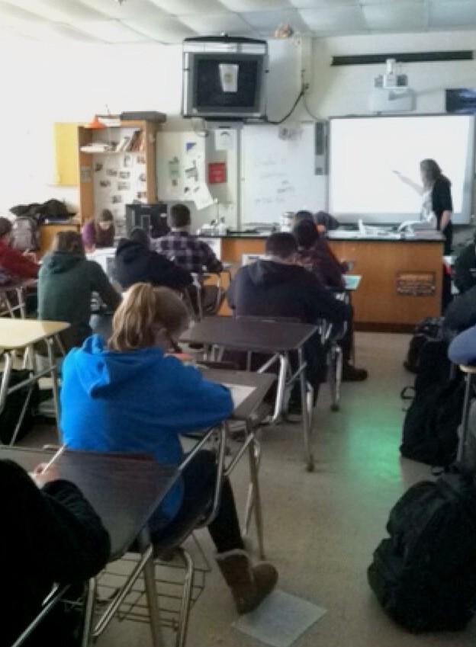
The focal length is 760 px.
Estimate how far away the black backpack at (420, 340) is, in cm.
514.5
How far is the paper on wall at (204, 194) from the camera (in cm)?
854.7
